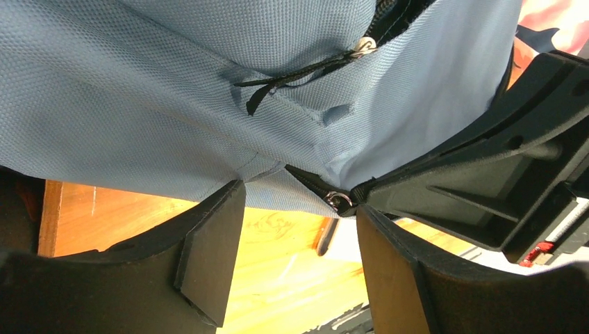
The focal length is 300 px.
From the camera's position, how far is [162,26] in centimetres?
9.7

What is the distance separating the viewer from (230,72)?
0.115 metres

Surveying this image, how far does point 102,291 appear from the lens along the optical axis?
0.049 meters

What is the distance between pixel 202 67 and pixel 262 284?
0.249m

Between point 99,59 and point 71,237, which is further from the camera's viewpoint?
point 71,237

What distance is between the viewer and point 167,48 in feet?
0.329

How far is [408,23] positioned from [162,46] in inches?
3.51

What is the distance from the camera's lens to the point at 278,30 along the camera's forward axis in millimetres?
103

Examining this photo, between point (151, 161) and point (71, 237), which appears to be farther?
point (71, 237)

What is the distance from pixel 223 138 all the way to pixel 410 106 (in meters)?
0.137

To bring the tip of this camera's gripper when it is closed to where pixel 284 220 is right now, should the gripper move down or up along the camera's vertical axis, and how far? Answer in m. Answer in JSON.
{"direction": "down", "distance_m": 0.031}

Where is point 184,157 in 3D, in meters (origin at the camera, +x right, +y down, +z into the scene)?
(-0.054, -0.006, 0.141)

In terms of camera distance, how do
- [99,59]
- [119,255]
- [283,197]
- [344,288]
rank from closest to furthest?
[119,255], [99,59], [283,197], [344,288]

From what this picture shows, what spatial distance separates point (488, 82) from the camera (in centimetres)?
24.4

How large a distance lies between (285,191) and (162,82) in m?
0.087

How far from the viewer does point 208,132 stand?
0.130 meters

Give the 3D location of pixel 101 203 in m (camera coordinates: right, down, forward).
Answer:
(-0.128, 0.022, 0.191)

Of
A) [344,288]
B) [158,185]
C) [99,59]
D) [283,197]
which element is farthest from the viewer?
[344,288]

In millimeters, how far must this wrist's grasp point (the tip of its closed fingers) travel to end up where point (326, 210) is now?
36

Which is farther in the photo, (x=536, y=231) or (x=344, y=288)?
(x=344, y=288)

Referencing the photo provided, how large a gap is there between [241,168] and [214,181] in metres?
0.017

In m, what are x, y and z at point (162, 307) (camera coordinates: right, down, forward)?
(-0.030, 0.030, 0.065)

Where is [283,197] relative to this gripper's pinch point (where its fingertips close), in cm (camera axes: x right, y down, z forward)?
(-0.9, -0.3, 2.4)

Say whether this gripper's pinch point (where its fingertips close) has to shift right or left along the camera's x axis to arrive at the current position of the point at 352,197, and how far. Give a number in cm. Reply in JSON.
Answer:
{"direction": "right", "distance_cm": 3.2}

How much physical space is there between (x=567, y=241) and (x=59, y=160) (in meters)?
0.236

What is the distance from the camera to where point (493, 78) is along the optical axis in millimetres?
245

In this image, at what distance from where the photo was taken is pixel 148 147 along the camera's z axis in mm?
132
